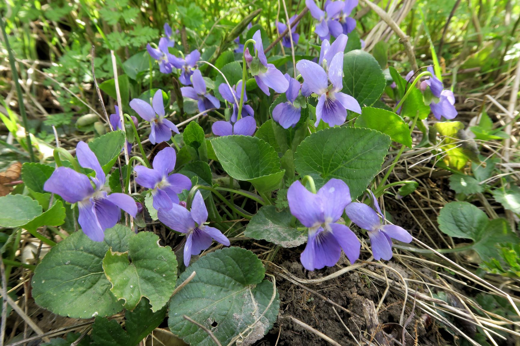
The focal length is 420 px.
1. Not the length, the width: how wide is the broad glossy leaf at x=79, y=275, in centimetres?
2.8cm
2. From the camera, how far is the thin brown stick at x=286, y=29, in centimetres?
16.3cm
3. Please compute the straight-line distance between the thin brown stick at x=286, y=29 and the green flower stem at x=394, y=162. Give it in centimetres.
7.0cm
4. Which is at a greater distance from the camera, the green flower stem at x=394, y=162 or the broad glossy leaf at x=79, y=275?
The green flower stem
